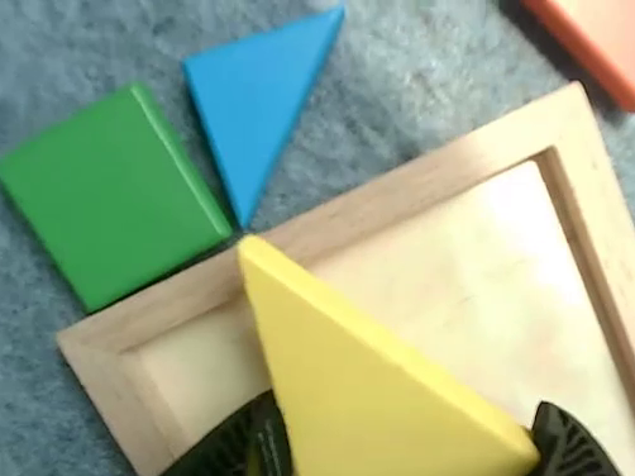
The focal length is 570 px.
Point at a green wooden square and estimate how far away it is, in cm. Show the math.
Pixel: (109, 189)
Edges: (43, 241), (185, 154)
Apparent span = sqrt((185 - 43)**2 + (241 - 154)**2) = 167 px
Actual span ~ 3.4 cm
Depth = focal length * actual span / apparent span = 570 * 3.4 / 167 = 11.6 cm
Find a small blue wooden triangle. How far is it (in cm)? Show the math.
Pixel: (249, 82)
Edges: (185, 66), (296, 118)
Apparent span = sqrt((296 - 185)**2 + (118 - 66)**2) = 123 px
Actual span ~ 2.3 cm
Depth = focal length * actual span / apparent span = 570 * 2.3 / 123 = 10.7 cm
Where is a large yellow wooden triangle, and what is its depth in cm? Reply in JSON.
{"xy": [401, 452], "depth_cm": 10.9}
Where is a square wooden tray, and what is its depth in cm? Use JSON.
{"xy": [493, 250], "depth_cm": 12.6}
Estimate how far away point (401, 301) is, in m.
0.128
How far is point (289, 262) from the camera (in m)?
0.106
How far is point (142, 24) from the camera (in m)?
0.118
